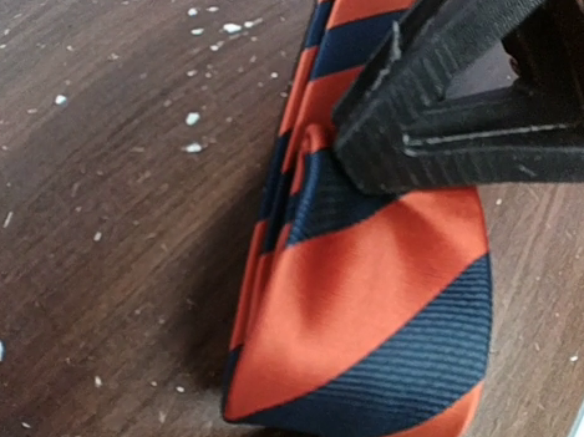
the spot at (x=204, y=26) to the spot at (x=248, y=291) dist (millimetres) ... 90
camera range to the spot at (x=351, y=402) (millimetres) ... 68
camera-to-spot at (x=248, y=291) distance (millimetres) ... 103
the spot at (x=160, y=267) ↔ the spot at (x=389, y=385) distance (millimetres) ... 63
depth at the spot at (x=247, y=167) (millimetres) ... 117
